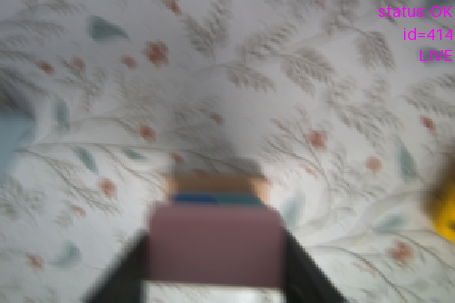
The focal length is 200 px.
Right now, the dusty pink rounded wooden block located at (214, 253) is 0.3in from the gripper tips.
